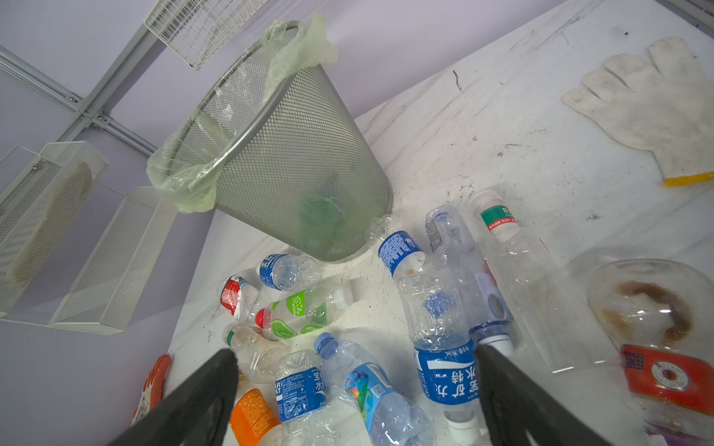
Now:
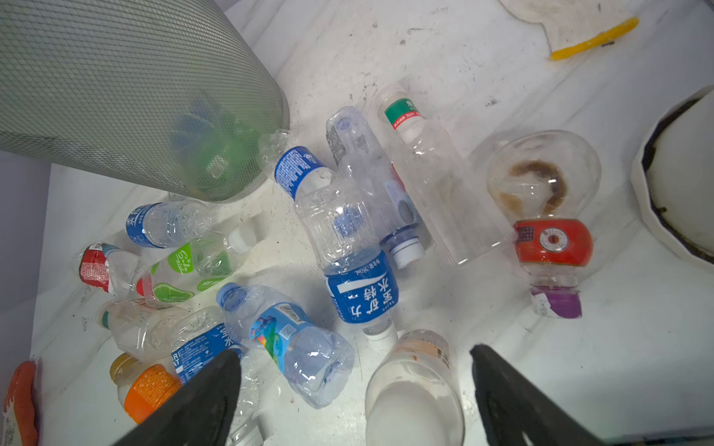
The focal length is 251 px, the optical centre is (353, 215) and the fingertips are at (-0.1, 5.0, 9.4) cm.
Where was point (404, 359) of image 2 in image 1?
out of view
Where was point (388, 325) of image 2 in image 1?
[471, 417]
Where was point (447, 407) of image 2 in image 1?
out of view
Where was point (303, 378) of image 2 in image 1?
[388, 440]
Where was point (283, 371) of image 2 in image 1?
[369, 428]
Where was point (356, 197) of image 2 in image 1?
[452, 285]
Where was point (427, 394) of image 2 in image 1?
out of view
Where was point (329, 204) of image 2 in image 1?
[428, 287]
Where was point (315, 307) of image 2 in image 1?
[397, 377]
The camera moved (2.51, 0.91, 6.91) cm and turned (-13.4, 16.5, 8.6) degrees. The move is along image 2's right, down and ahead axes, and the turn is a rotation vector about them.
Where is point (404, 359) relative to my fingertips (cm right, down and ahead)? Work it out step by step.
Same point in image 1: out of view, so can't triangulate
Estimated depth ≈ 15.6 cm
Right of the camera ≈ 3.2 cm
Down from the camera ≈ 8.4 cm
From the fingertips = (right, down, depth) − fingertips = (3.2, 8.4, 15.6) − (-0.1, 5.0, 9.4) = (3.3, 3.4, 6.2) cm
Between the fingers? no
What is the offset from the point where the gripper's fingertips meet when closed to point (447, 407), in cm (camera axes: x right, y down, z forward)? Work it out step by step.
Same point in image 1: out of view, so can't triangulate
Estimated depth ≈ 13.2 cm
Right of the camera ≈ 5.0 cm
Down from the camera ≈ 9.5 cm
From the fingertips = (right, down, depth) − fingertips = (5.0, 9.5, 13.2) − (-0.1, 5.0, 9.4) = (5.1, 4.5, 3.8) cm
Between the fingers? no
